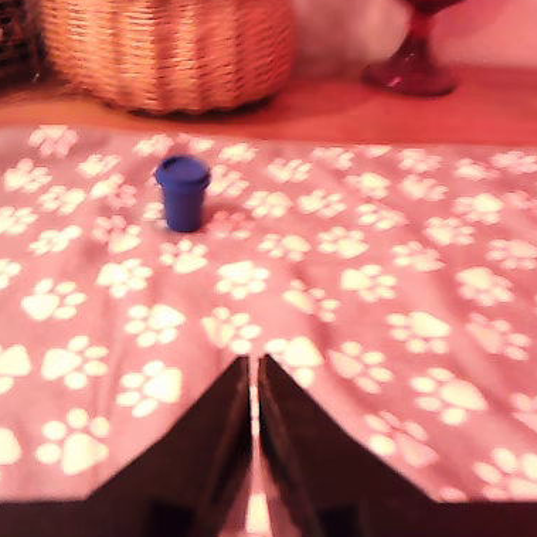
Input: I'm wondering whether the capsule at pixel [183, 191] is less wide than 52 millimetres. Answer yes or no.
Output: yes
Input: What is the longest dimension of the capsule at pixel [183, 191], in mm? A rough figure will do. Reply in plain English.
Output: It comes to about 49 millimetres.
Input: The basket at pixel [167, 19] and the capsule at pixel [183, 191]: distance, in mm? A rough figure will do. Reply in plain English.
Output: About 174 millimetres.
Input: At what distance from the camera does the capsule at pixel [183, 191] appear, in mm? A rough figure will do. Reply in plain English.
Output: The capsule at pixel [183, 191] sits about 393 millimetres away.
